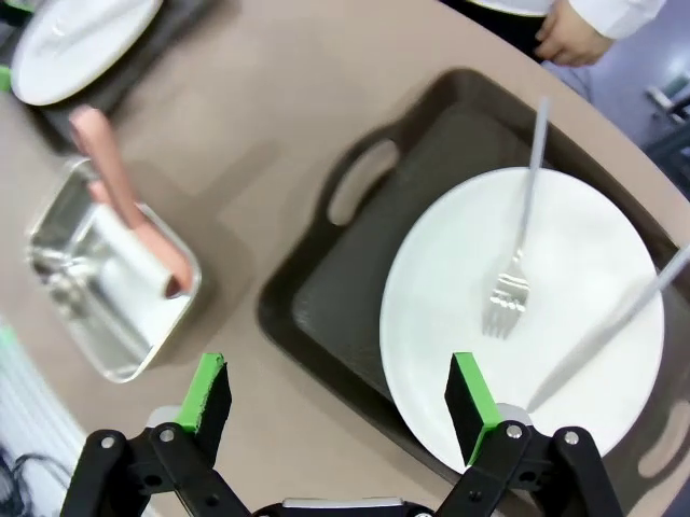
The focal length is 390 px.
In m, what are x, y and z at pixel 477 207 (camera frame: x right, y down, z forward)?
(0.105, -0.046, 0.298)

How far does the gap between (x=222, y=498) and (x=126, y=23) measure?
0.513 meters

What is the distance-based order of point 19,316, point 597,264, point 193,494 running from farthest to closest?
point 19,316 → point 597,264 → point 193,494

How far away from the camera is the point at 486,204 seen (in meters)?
0.298

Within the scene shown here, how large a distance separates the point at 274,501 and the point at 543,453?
28.6cm

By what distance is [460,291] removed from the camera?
0.296m

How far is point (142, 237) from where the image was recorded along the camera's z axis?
10.78 inches

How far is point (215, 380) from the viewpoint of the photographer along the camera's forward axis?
4.58 inches

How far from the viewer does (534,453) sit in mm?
88

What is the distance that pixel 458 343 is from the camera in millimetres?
292

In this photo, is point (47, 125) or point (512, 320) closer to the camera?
point (512, 320)

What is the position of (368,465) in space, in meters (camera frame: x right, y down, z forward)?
(0.019, 0.168, 0.296)

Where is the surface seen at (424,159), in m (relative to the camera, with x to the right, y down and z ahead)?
(0.068, -0.092, 0.327)

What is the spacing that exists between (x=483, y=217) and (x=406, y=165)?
0.265 ft

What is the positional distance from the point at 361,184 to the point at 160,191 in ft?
0.632

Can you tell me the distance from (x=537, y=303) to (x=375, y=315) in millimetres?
134

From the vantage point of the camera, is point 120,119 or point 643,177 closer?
point 643,177

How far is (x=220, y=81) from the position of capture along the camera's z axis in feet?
1.160

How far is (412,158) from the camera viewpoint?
0.329 metres

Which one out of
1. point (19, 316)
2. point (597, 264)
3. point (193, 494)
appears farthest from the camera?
point (19, 316)

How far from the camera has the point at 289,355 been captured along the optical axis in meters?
0.288

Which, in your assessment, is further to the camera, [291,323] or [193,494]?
[291,323]

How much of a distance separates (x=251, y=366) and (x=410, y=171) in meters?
0.214
